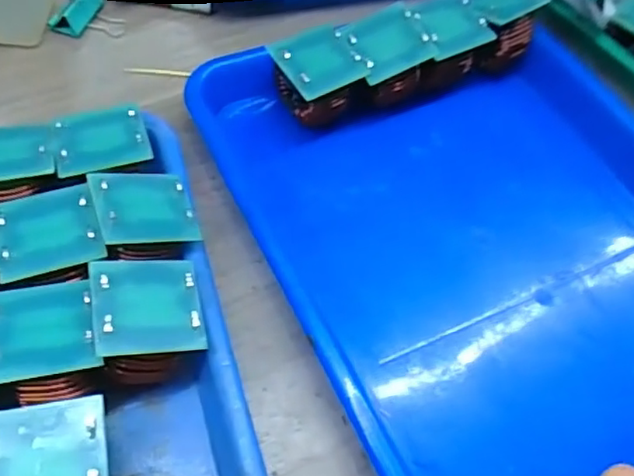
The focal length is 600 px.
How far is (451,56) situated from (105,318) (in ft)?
0.867

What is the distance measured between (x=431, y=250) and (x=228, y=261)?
0.119 meters

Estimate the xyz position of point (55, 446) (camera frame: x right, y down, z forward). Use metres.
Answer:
(-0.100, 0.080, 0.225)

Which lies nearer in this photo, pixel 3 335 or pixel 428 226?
pixel 3 335

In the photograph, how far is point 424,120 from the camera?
40.1 centimetres

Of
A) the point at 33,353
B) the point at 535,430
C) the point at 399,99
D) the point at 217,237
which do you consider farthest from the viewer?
the point at 399,99

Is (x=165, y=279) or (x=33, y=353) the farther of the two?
(x=165, y=279)

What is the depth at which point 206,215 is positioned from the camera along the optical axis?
0.347 meters

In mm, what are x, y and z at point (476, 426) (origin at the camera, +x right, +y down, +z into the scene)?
(76, 90, 294)

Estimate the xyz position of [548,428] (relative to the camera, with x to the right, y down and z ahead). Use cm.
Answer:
(11.3, 9.3, 30.2)

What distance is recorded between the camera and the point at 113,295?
25.2 centimetres

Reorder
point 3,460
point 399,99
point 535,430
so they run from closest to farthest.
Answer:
point 3,460 → point 535,430 → point 399,99

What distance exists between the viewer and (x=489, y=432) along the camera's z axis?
0.294 metres

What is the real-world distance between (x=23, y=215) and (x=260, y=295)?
12.4cm

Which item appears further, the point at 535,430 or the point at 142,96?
the point at 142,96

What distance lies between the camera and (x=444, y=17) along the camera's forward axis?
398mm

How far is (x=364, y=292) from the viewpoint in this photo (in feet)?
1.082

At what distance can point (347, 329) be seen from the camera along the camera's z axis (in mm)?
313

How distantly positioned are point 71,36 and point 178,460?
0.302 meters

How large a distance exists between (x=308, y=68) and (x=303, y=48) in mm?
20

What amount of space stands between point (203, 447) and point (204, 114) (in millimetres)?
186

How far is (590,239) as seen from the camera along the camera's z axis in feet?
1.222

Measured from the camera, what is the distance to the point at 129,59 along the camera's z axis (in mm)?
413
